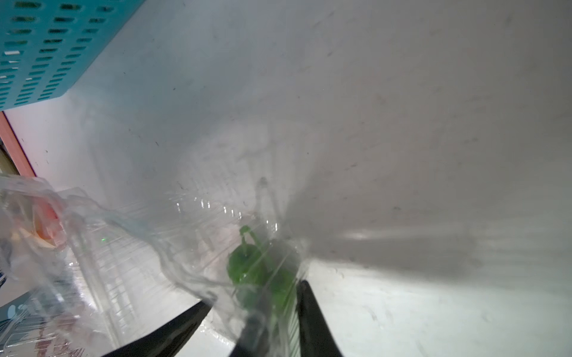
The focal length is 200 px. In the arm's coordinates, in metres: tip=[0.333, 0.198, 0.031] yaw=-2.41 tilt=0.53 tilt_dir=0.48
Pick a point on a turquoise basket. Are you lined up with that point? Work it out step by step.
Turquoise basket: pixel (54, 35)
Spot straight below the gripper: (303, 262)
Gap right in the image ≈ -0.131 m
Gap up in the image ≈ 0.111 m
Image right, in the arm's axes = (cos(yaw), sin(yaw)) = (cos(-2.41), sin(-2.41)) = (-0.744, -0.668)
Image up, in the arm's axes = (-sin(yaw), cos(yaw)) = (0.668, -0.744)
Move = gap right · image right + gap up · image up = -0.131 · (-0.744, -0.668) + 0.111 · (0.668, -0.744) = (0.172, 0.005) m
Target = tip + move = (0.333, 0.198) + (0.172, 0.005) = (0.505, 0.203) m
Length of the move = √(0.172² + 0.005²) = 0.172 m
Lined up (within 0.02 m)? 0.172 ≥ 0.02, so no
